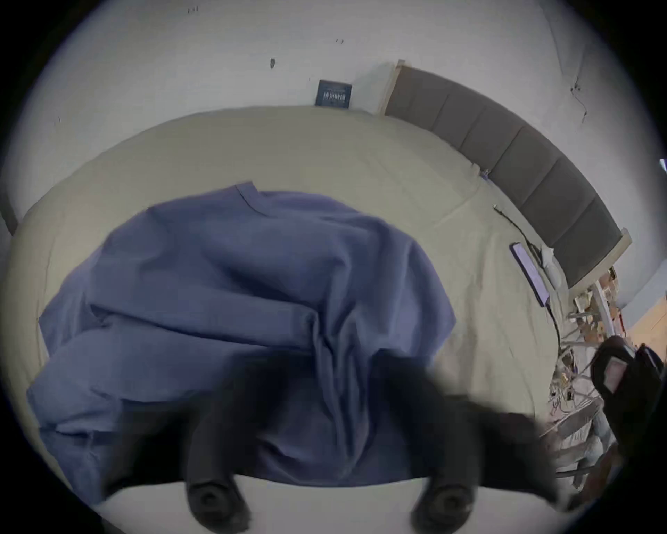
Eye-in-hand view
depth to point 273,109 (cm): 51.3
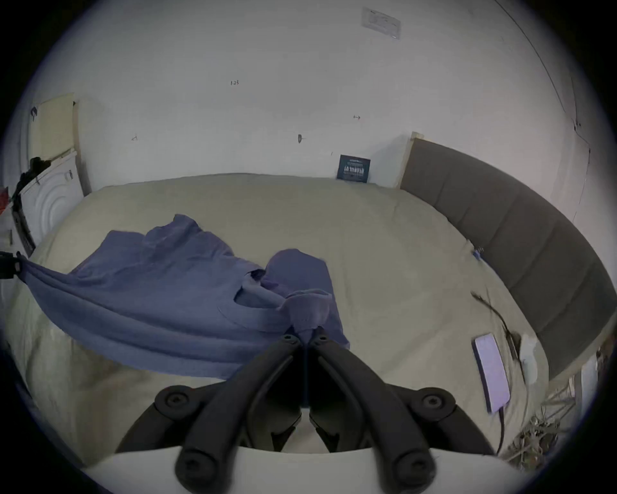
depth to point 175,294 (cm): 20.3
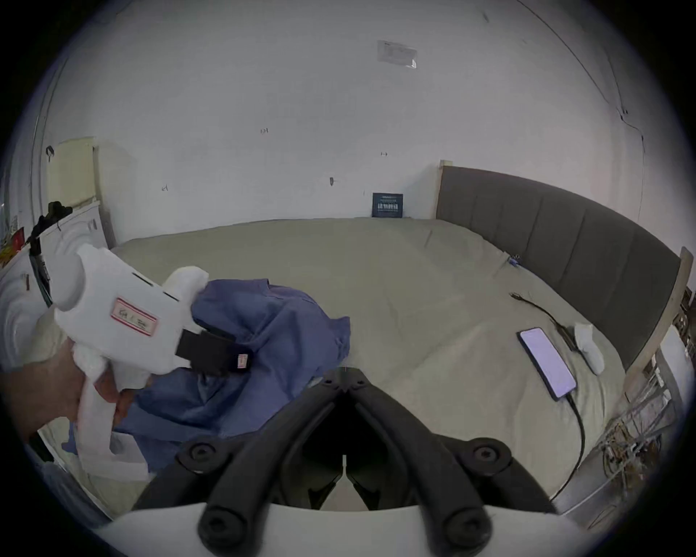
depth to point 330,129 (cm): 84.4
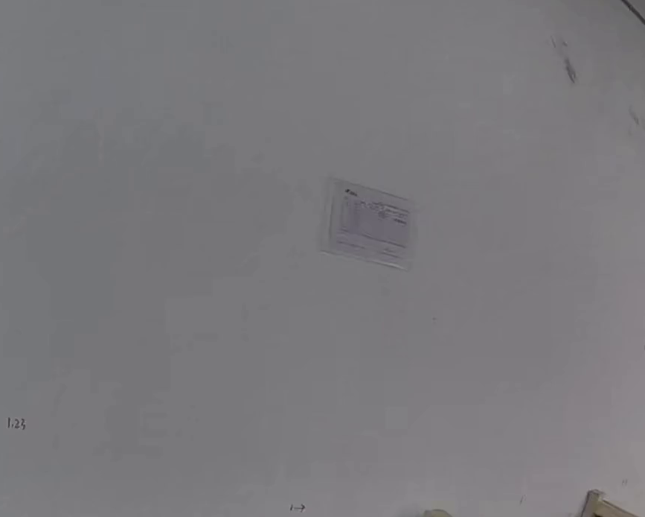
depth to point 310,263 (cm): 87.3
